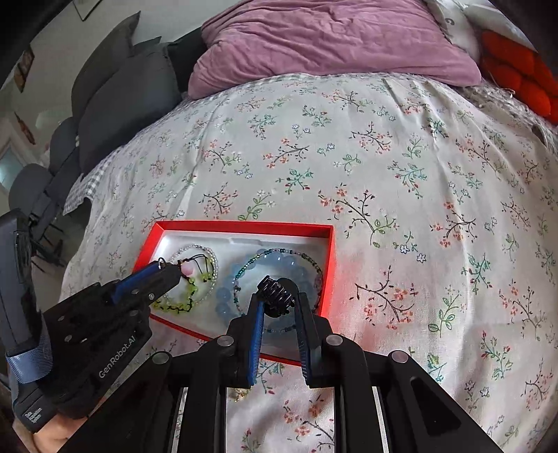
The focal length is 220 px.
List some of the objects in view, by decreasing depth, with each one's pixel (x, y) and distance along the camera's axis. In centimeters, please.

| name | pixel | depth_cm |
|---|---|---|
| red and white box | [233, 243] | 18.1 |
| white pearl bracelet | [212, 259] | 18.0 |
| blue bead bracelet | [286, 258] | 15.4 |

